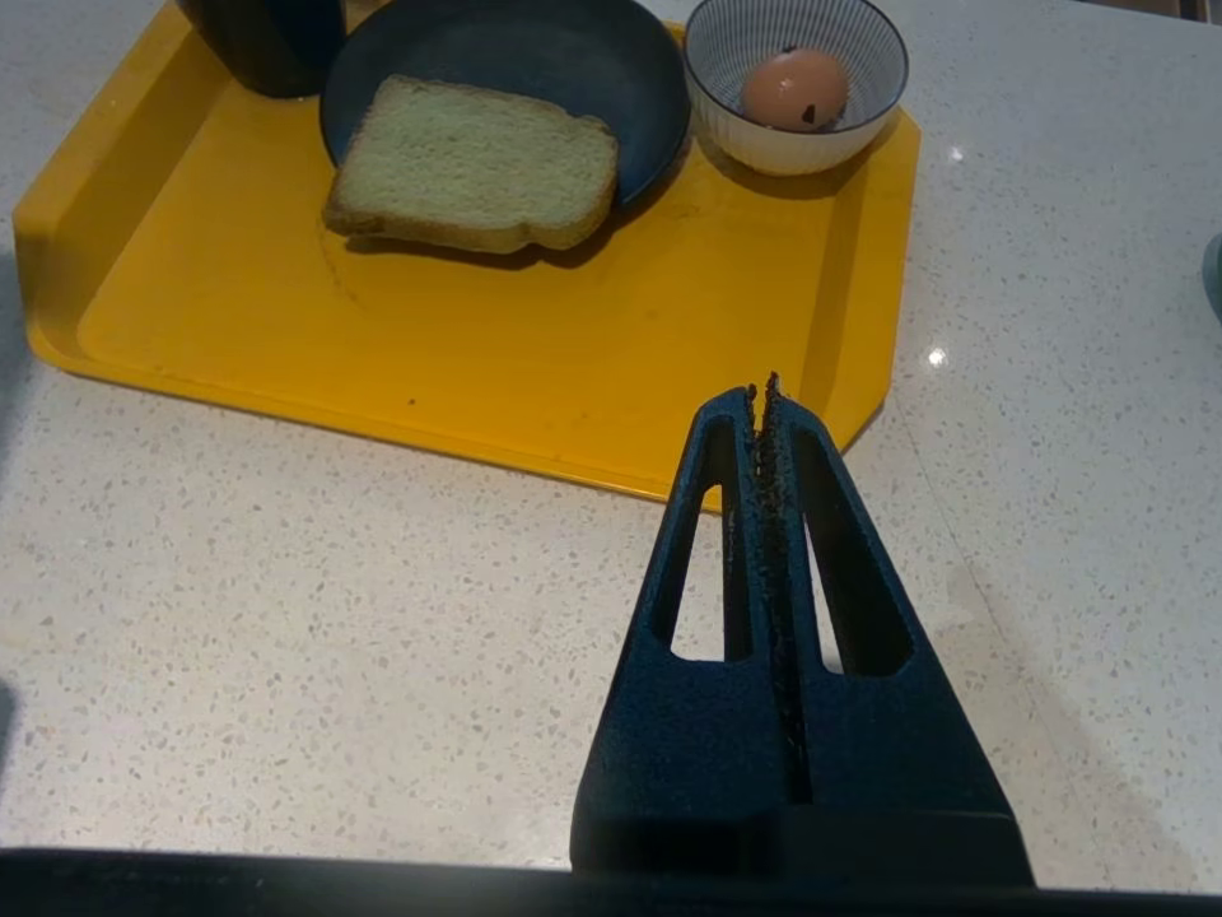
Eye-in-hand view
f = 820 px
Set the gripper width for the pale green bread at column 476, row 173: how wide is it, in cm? About 13.6 centimeters.
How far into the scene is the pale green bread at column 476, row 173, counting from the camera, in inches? About 16.0 inches.
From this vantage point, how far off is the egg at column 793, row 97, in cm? About 42.6 centimeters.
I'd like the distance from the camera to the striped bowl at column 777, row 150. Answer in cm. About 40.1 centimeters.
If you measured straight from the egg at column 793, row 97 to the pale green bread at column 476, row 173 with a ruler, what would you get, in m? About 0.170 meters.
